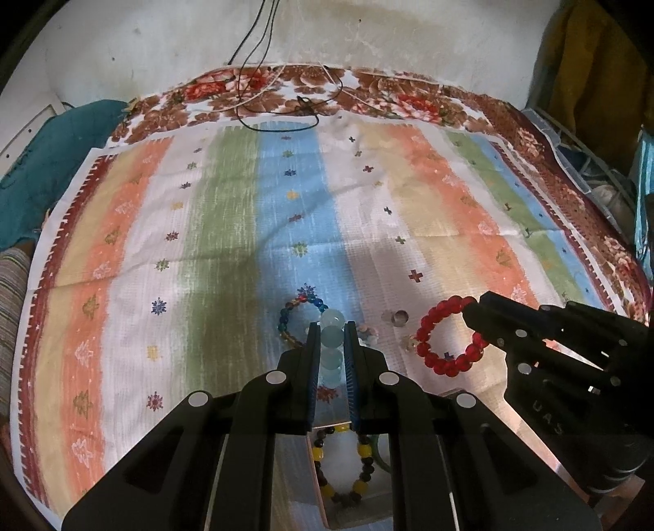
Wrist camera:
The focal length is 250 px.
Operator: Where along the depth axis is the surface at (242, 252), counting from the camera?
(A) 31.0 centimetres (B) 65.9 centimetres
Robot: A
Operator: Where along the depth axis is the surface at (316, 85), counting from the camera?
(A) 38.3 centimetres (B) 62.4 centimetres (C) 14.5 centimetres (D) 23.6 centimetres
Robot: B
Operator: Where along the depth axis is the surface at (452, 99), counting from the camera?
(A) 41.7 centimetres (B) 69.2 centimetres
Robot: B
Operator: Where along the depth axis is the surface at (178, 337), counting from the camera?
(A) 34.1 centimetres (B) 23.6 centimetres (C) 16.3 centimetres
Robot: B
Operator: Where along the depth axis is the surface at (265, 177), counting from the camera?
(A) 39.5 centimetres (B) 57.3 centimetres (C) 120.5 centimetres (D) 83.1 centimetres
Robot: A
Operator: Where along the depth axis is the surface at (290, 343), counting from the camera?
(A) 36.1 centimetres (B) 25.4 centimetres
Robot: B
